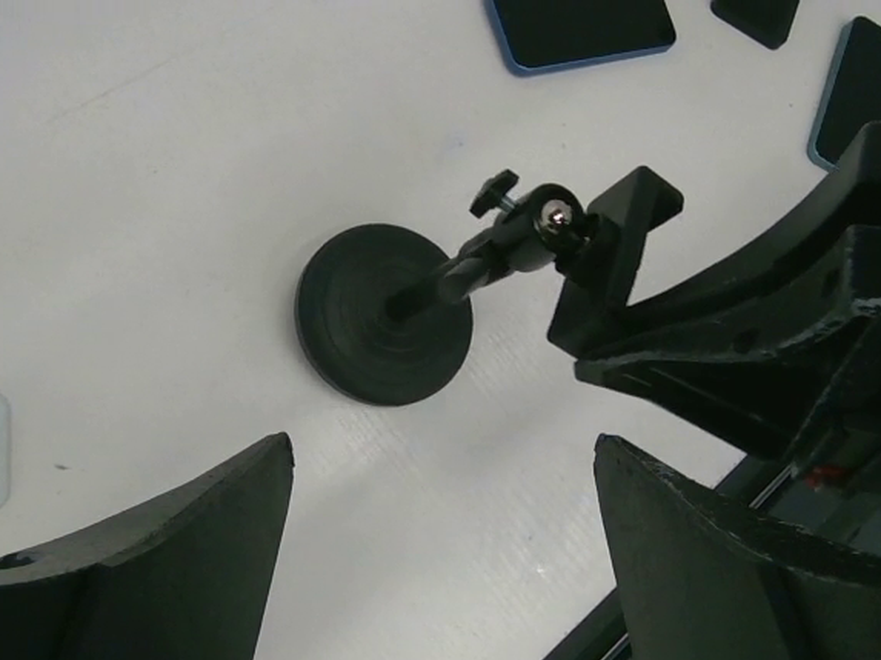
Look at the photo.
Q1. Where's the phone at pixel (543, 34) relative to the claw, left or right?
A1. right

